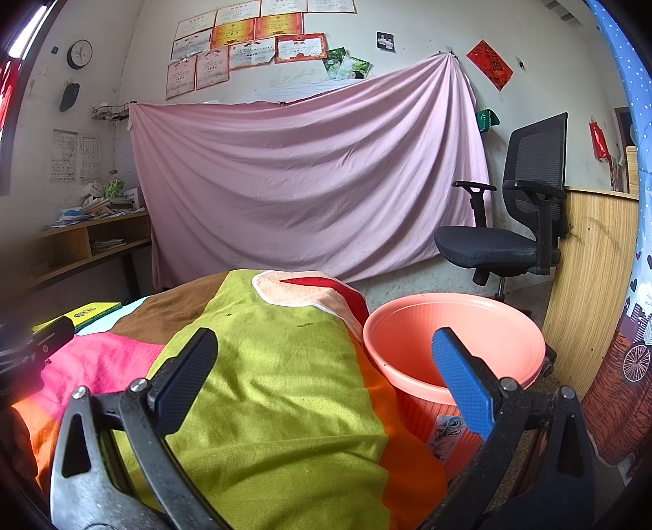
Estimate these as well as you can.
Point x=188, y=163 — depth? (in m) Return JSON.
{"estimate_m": 1.063}

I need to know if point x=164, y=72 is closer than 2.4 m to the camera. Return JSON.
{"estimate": true}

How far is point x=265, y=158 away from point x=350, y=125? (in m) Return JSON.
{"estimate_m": 0.445}

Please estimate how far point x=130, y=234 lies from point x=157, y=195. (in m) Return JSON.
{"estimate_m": 0.254}

